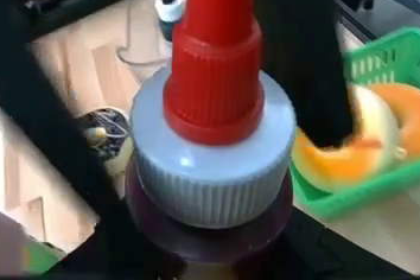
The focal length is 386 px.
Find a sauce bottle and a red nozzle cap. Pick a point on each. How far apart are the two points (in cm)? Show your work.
Sauce bottle: pixel (213, 183), depth: about 5.4 cm
Red nozzle cap: pixel (216, 40), depth: about 4.6 cm
Gap across the image: about 1.8 cm
Depth gap = 5.4 - 4.6 = 0.8 cm
Distance = sqrt(gap across the image^2 + depth gap^2) = sqrt(1.8^2 + 0.8^2) = 2.0 cm
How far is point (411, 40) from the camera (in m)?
0.310
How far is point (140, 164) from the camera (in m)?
0.061
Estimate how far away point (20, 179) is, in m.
0.414
